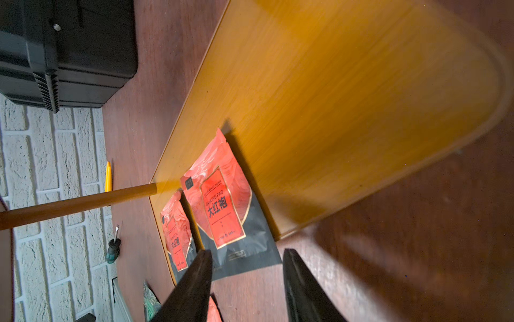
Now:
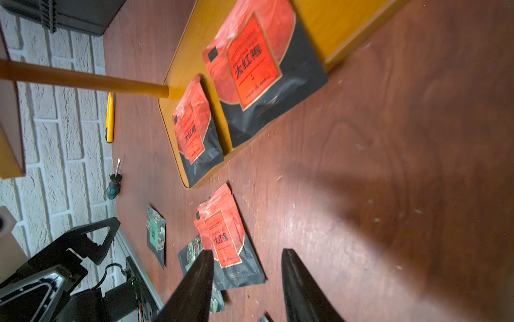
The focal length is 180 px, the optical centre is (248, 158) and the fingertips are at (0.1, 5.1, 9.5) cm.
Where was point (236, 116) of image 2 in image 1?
[212, 250]
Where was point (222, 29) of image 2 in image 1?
[195, 164]
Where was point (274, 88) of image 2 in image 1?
[240, 243]
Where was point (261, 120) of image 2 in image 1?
[233, 266]
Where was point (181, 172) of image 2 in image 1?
[170, 269]
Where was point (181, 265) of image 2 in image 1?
out of view
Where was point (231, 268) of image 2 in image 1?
out of view
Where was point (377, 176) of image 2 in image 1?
out of view
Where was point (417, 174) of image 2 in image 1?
out of view
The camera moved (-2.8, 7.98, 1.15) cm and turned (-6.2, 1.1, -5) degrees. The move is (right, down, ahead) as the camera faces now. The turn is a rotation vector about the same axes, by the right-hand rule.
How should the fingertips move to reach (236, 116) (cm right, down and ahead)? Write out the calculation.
Match in image 1: (212, 250)
Lens distortion: small, but non-square pixels can throw off triangulation
Estimated depth ≈ 13.9 cm
Right of the camera ≈ -0.9 cm
Down from the camera ≈ -3.0 cm
From the fingertips = (right, down, depth) - fingertips = (-0.9, -3.0, 13.9) - (0.1, 5.1, 9.5) = (-1.0, -8.1, 4.4) cm
Between the fingers? no
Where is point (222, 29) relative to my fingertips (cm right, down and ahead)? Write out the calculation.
Match in image 1: (195, 164)
Lens distortion: small, but non-square pixels can throw off triangulation
Estimated depth ≈ 14.2 cm
Right of the camera ≈ -2.1 cm
Down from the camera ≈ -9.4 cm
From the fingertips = (right, down, depth) - fingertips = (-2.1, -9.4, 14.2) - (0.1, 5.1, 9.5) = (-2.2, -14.5, 4.7) cm
Between the fingers? no
